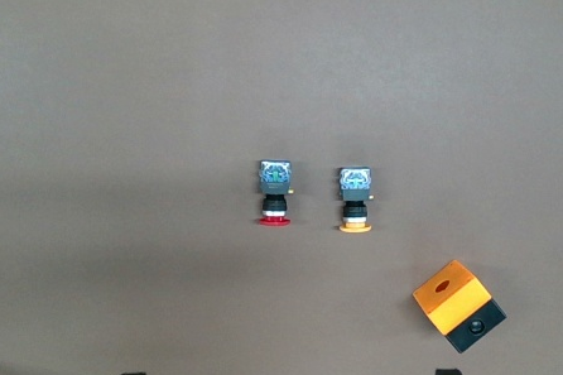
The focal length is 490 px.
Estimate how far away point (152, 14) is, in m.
0.555
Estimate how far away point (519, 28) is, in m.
0.581
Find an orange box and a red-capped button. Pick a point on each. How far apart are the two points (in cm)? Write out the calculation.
Orange box: at (458, 303), depth ≈ 55.5 cm
Red-capped button: at (273, 193), depth ≈ 57.1 cm
Difference across the image ≈ 24.7 cm
Depth difference = 57.1 − 55.5 = 1.6 cm
Total distance = √(difference across the image² + depth difference²) = √(24.7² + 1.6²) = 24.8 cm
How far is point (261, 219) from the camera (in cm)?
60.1
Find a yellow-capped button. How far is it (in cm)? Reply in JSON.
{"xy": [355, 198], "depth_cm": 57.6}
